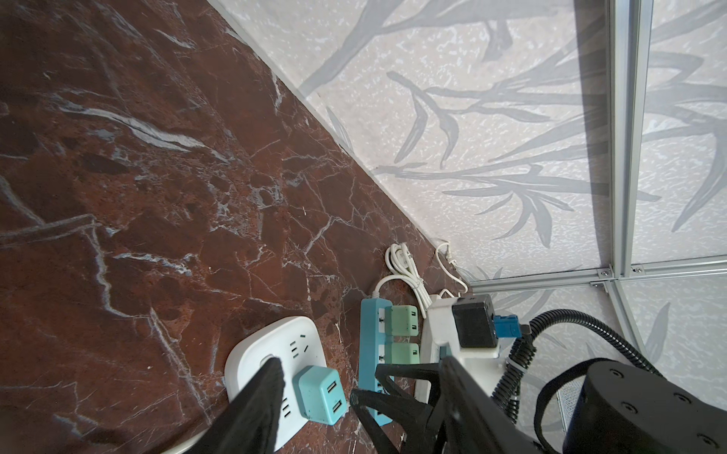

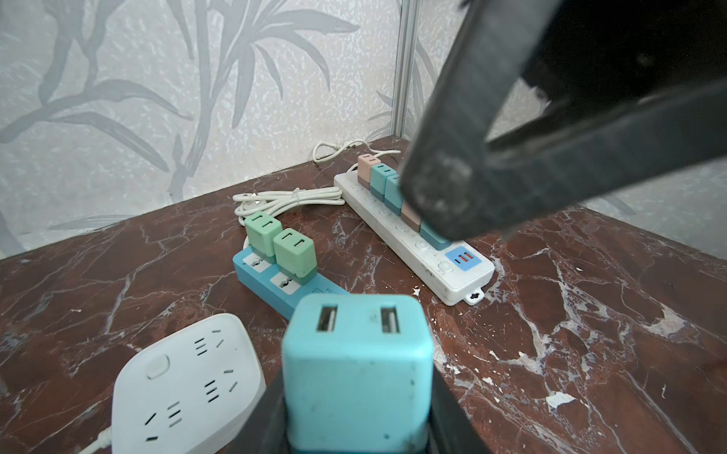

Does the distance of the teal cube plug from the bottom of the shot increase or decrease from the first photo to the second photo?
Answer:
increase
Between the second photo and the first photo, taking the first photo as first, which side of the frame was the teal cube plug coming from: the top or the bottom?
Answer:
the bottom
